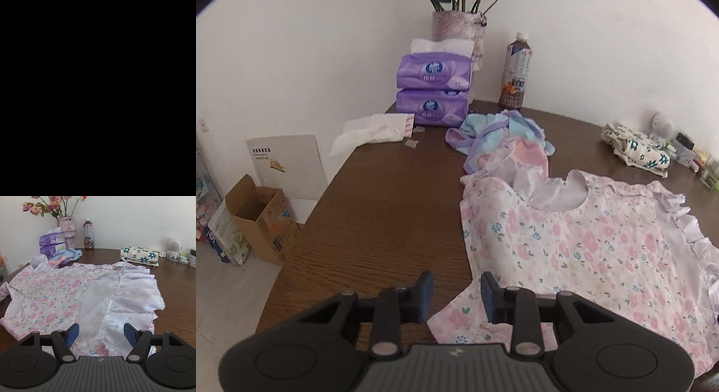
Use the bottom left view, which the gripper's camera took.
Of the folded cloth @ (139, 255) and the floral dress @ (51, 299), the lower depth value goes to the floral dress.
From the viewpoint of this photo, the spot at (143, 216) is 505 millimetres away.
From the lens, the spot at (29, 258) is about 1029 millimetres away.
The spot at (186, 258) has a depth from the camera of 476 millimetres.
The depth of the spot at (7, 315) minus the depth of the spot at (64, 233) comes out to -395 millimetres.
